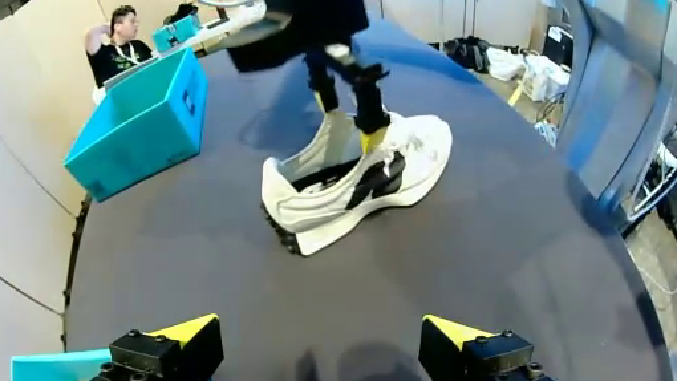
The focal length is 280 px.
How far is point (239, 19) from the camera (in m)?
1.453
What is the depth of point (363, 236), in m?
0.354
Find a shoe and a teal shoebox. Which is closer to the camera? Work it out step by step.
Shoe: pixel (317, 193), depth ≈ 30.0 cm
Teal shoebox: pixel (144, 128), depth ≈ 42.8 cm
Depths: 30.0 < 42.8
Closer to the camera: shoe
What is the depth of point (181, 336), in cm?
8.0
